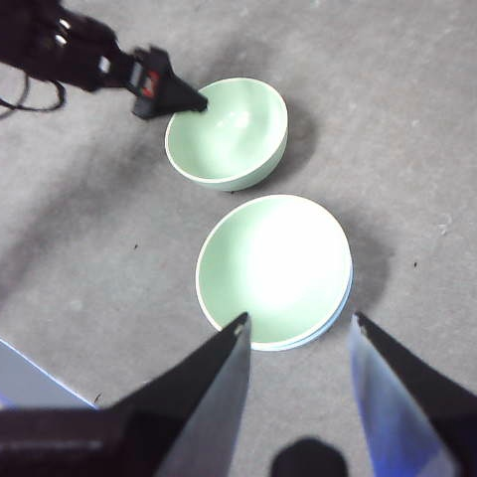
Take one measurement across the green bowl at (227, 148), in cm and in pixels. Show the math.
Physical size: about 13.2 cm
Opposite edges: (186, 176), (277, 92)
Size in pixels = sqrt((277 - 186)^2 + (176 - 92)^2) = 124 px
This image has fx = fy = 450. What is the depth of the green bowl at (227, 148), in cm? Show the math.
Depth = focal length * physical size / size in pixels = 450 * 13.2 / 124 = 47.9 cm
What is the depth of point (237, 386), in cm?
11.0
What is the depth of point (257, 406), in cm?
40.4
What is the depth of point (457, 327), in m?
0.398
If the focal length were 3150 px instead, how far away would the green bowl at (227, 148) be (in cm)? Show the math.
Depth = focal length * physical size / size in pixels = 3150 * 13.2 / 124 = 335.3 cm
